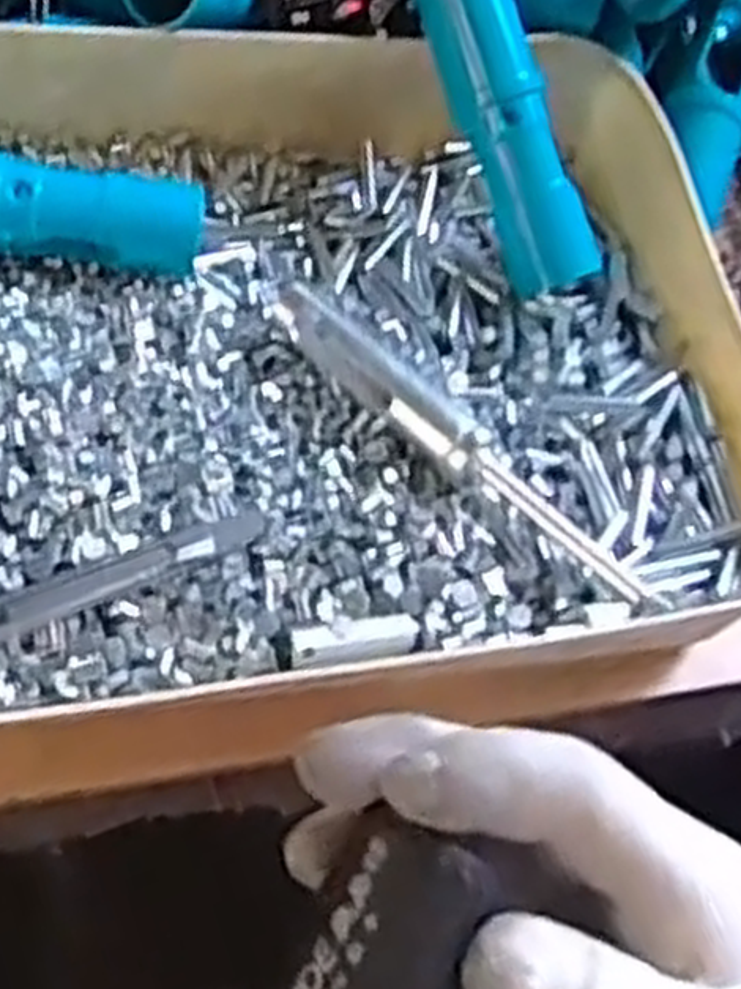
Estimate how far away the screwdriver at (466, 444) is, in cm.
36.0
